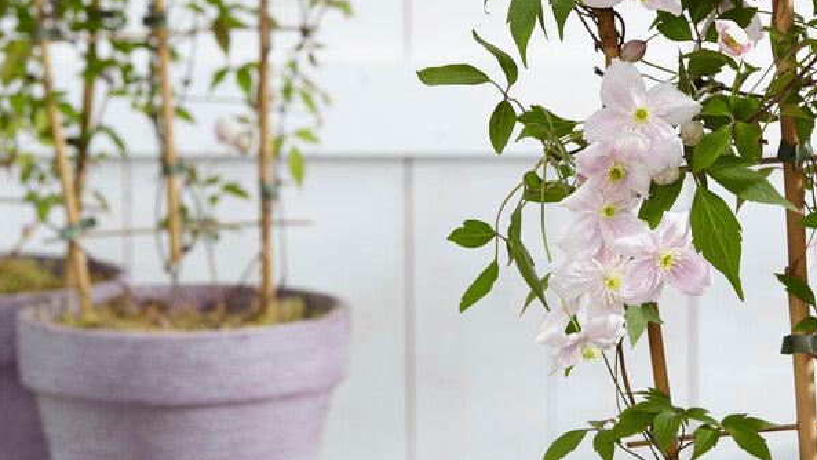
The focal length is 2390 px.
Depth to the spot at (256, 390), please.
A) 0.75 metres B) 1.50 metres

B

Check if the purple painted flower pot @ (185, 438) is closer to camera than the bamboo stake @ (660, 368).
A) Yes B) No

B

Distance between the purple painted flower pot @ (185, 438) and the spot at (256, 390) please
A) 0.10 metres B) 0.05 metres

B

